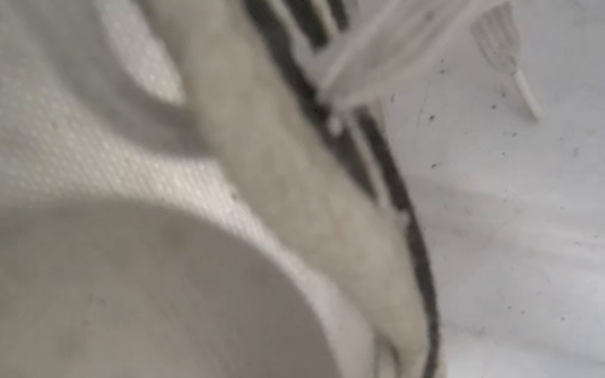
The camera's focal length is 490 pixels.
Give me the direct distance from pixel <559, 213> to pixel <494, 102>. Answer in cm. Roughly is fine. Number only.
4

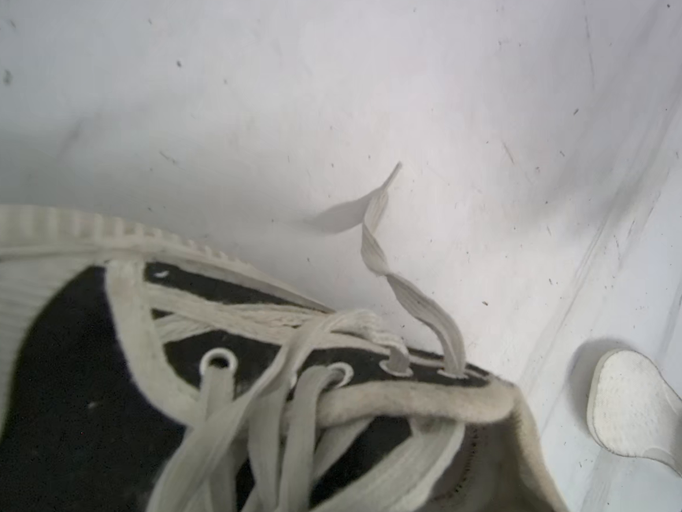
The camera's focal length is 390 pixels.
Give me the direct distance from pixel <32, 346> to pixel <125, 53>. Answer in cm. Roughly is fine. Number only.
10

